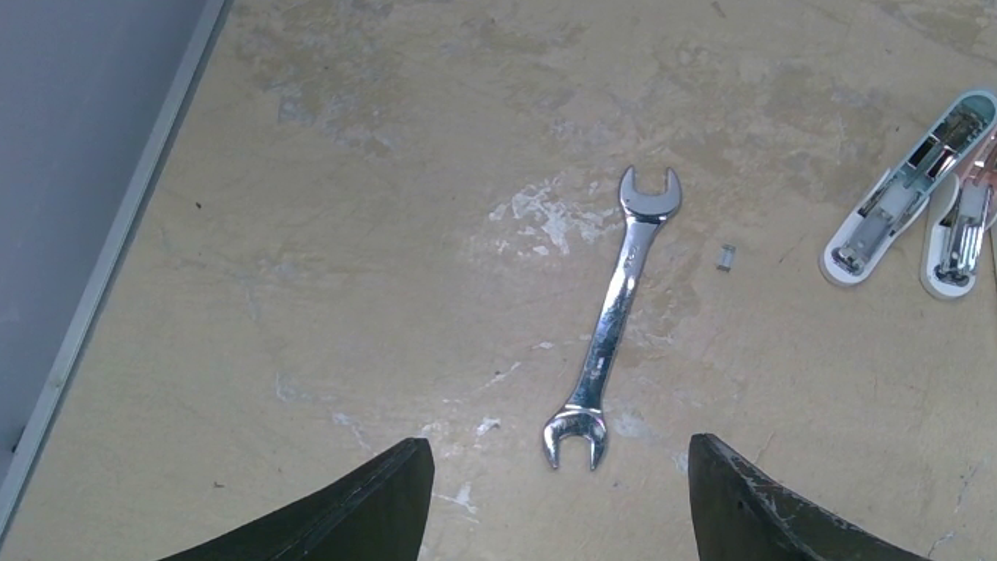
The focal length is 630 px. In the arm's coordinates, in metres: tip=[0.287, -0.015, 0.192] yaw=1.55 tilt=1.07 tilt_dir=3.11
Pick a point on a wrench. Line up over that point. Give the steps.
Wrench: at (577, 419)
Spot straight below the gripper: (570, 472)
Error right in the picture ≈ 0.003 m
Error up in the picture ≈ 0.027 m
Picture right, in the arm's axes = (cos(yaw), sin(yaw)) = (cos(1.55), sin(1.55)) = (0.021, 1.000)
Picture up, in the arm's axes = (-sin(yaw), cos(yaw)) = (-1.000, 0.021)
Move = error right · picture right + error up · picture up = 0.003 · (0.021, 1.000) + 0.027 · (-1.000, 0.021) = (-0.027, 0.004) m
New position = tip + move = (0.287, -0.015) + (-0.027, 0.004) = (0.260, -0.011) m
Length of the move = √((-0.027)² + 0.004²) = 0.027 m
Lined up before the move (within 0.02 m)? 0.027 ≥ 0.02, so no
